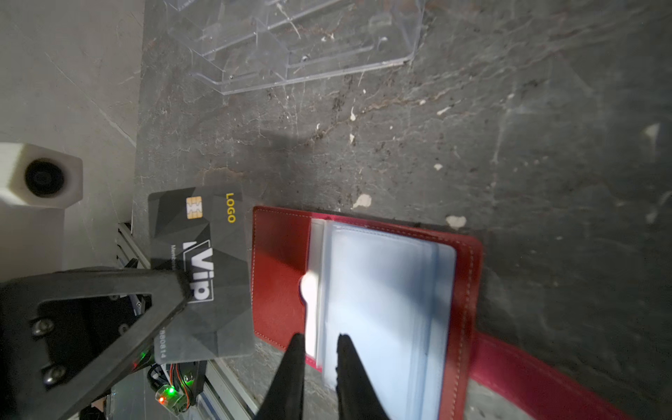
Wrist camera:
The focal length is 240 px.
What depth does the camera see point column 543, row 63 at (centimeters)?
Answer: Approximately 9 centimeters.
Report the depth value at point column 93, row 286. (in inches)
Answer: The depth is 5 inches.
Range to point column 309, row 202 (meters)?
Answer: I'd estimate 0.17 meters.
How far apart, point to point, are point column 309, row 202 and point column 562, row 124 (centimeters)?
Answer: 13 centimeters
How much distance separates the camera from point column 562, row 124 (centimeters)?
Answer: Roughly 9 centimeters.
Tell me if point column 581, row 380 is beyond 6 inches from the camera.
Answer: No.
